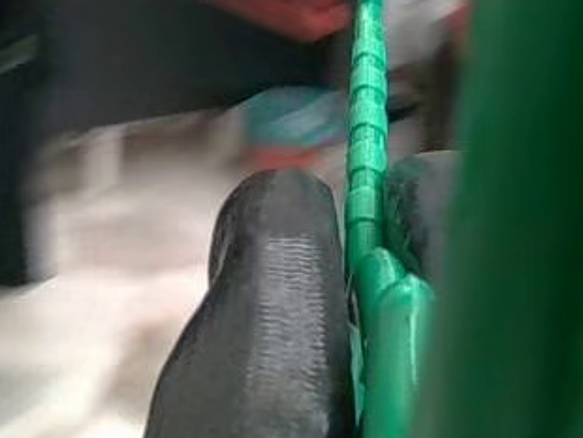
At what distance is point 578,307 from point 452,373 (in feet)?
0.041

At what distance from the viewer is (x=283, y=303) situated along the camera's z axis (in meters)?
0.067

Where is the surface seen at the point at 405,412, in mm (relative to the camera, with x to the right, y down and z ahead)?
(10, 17, 70)

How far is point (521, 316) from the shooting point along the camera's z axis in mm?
56

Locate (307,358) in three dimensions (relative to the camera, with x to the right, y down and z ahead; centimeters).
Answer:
(0.1, 1.2, 6.6)

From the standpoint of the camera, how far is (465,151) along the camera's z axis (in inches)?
2.40

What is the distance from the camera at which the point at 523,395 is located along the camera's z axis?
5.7cm

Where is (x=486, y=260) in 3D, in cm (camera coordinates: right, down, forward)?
(1.5, 0.3, 5.8)

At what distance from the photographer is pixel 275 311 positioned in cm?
6.6

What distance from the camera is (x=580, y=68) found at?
4.8 centimetres

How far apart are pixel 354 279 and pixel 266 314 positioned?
1.9 centimetres

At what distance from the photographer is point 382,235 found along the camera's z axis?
88 millimetres

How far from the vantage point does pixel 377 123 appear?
0.108 meters

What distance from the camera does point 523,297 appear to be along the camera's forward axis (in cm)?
5.5
